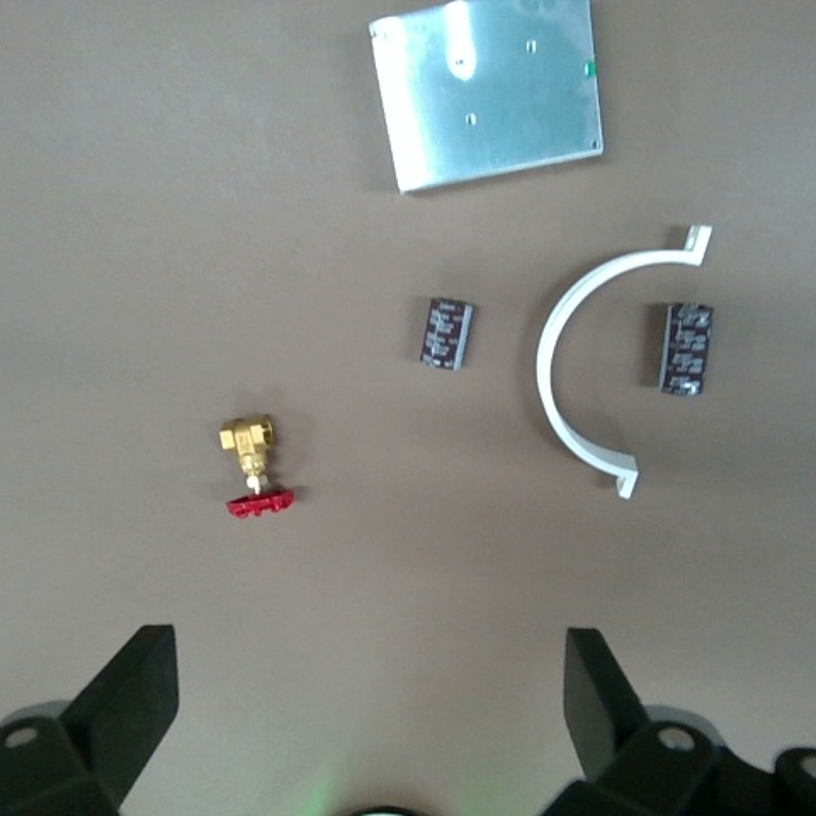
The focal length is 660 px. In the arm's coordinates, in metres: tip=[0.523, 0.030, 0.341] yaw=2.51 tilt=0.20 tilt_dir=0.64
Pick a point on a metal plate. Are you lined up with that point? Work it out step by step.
Metal plate: pixel (487, 80)
Where the gripper would land: (423, 371)
Error right in the image ~ 0.044 m
Error up in the image ~ 0.191 m
Image right, in the arm's axes = (cos(yaw), sin(yaw)) = (cos(2.51), sin(2.51)) = (-0.807, 0.590)
Image up, in the arm's axes = (-sin(yaw), cos(yaw)) = (-0.590, -0.807)
Move = error right * image right + error up * image up = 0.044 * (-0.807, 0.590) + 0.191 * (-0.590, -0.807) = (-0.148, -0.128) m
Target = tip + move = (0.523, 0.030) + (-0.148, -0.128) = (0.375, -0.098) m
Distance to move = sqrt((-0.148)**2 + (-0.128)**2) = 0.196 m
Lined up (within 0.02 m)? 0.196 >= 0.02, so no
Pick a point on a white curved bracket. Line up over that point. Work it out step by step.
White curved bracket: pixel (616, 463)
Where the gripper would land: (423, 371)
Error right in the image ~ 0.143 m
Error up in the image ~ -0.067 m
Image right, in the arm's axes = (cos(yaw), sin(yaw)) = (cos(2.51), sin(2.51)) = (-0.807, 0.590)
Image up, in the arm's axes = (-sin(yaw), cos(yaw)) = (-0.590, -0.807)
Move = error right * image right + error up * image up = 0.143 * (-0.807, 0.590) + (-0.067) * (-0.590, -0.807) = (-0.076, 0.138) m
Target = tip + move = (0.523, 0.030) + (-0.076, 0.138) = (0.447, 0.168) m
Distance to move = sqrt((-0.076)**2 + 0.138**2) = 0.158 m
Lined up before the move (within 0.02 m)? 0.158 >= 0.02, so no
